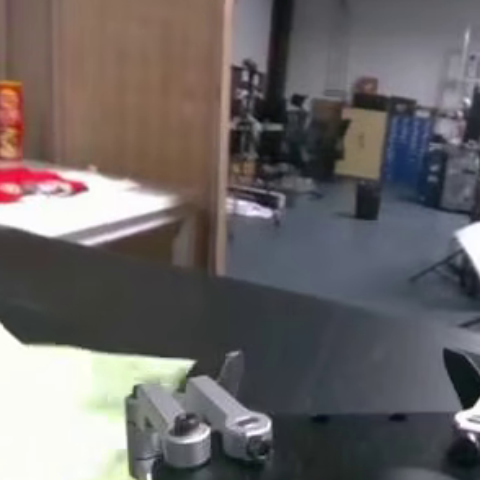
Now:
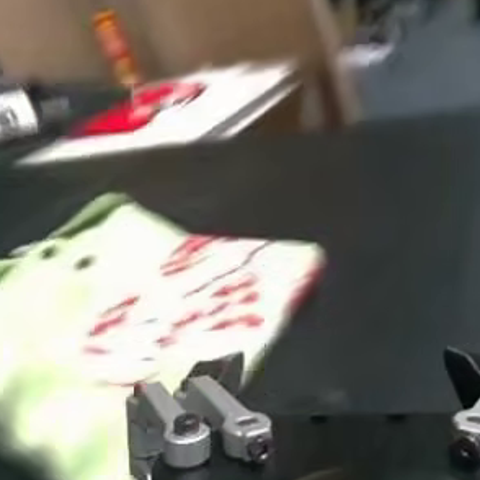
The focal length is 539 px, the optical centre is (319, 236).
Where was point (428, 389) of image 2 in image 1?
out of view
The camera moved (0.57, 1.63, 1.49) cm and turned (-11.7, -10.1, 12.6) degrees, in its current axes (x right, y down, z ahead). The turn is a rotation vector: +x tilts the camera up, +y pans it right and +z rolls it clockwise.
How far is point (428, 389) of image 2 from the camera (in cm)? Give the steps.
Same point in image 1: out of view, so can't triangulate
Depth by eye ~ 29.4 cm
